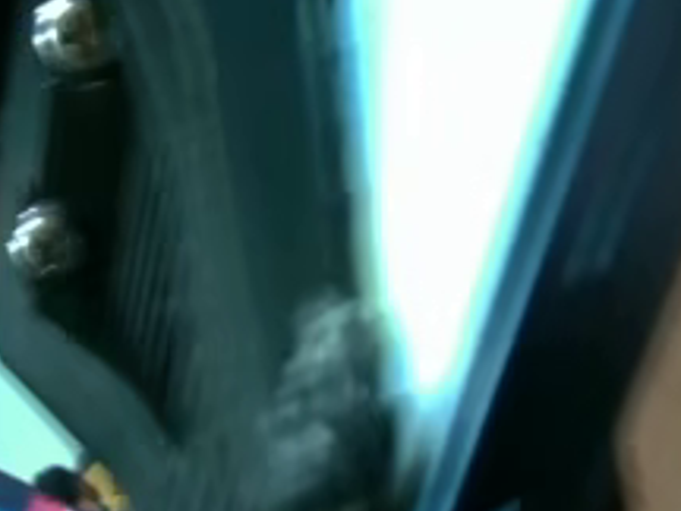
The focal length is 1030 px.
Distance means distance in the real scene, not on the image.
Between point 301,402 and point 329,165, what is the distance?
1.5 centimetres

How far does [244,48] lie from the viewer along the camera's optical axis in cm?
6.5

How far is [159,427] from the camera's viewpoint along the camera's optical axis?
0.069 metres

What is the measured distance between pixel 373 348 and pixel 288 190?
0.012 m

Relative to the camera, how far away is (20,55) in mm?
101

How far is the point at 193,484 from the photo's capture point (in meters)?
0.061

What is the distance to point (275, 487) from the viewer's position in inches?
1.96

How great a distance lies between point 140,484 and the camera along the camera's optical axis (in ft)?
0.229

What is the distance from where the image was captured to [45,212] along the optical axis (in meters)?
0.097

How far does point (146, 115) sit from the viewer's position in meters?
0.084

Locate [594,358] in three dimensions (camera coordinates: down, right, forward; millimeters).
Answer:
(5, 12, 46)

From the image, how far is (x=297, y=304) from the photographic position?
0.177ft

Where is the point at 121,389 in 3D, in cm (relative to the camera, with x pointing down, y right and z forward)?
(1.0, -1.7, 7.8)

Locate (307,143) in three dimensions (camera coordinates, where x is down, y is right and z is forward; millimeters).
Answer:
(-6, -2, 60)

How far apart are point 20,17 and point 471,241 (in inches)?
2.98
